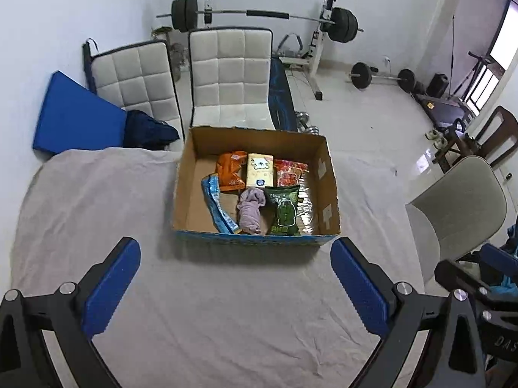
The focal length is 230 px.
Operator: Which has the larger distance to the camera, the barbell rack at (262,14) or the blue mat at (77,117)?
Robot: the barbell rack
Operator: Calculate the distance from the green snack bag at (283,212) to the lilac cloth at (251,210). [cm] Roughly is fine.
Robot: roughly 8 centimeters
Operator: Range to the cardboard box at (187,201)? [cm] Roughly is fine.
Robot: roughly 54 centimeters
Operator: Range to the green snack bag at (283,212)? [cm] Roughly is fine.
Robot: roughly 51 centimeters
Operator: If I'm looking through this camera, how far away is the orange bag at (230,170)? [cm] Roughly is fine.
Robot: roughly 58 centimeters
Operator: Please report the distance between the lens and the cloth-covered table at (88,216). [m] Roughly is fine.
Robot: roughly 0.51 meters
